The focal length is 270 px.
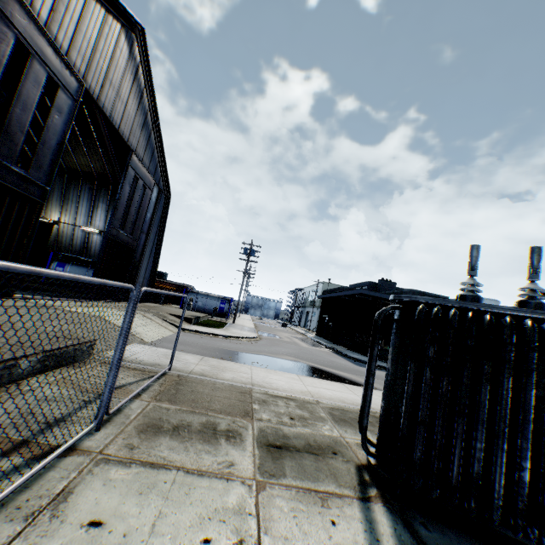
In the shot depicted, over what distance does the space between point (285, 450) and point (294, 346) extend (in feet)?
60.5

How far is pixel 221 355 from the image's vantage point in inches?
492

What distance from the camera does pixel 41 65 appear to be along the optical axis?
10.8m

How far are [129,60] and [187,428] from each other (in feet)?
68.1

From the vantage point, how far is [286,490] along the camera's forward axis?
3545 millimetres

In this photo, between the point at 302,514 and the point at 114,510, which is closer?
the point at 114,510

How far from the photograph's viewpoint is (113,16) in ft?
47.2

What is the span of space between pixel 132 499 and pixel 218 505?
3.00 ft

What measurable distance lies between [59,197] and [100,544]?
107 ft

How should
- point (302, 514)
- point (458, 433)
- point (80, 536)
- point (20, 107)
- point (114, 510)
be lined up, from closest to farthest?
1. point (80, 536)
2. point (114, 510)
3. point (302, 514)
4. point (458, 433)
5. point (20, 107)

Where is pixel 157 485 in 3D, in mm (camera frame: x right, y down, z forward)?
(-1335, 2468, 3152)

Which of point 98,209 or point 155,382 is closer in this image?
point 155,382

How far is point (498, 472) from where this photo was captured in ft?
10.4

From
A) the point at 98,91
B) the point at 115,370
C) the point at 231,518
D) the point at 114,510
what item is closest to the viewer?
the point at 114,510

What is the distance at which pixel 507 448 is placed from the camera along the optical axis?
3.56m

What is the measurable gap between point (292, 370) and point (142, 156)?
18887mm

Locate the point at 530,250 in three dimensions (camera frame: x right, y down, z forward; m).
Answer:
(3.87, -0.32, 4.08)

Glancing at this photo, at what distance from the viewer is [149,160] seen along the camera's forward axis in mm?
21844

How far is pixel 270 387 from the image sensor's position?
27.0 feet

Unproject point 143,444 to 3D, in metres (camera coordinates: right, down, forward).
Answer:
(-1.86, 2.47, 3.92)

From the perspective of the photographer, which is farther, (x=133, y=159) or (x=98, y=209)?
(x=98, y=209)

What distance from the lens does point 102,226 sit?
89.3ft

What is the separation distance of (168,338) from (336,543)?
12648 mm
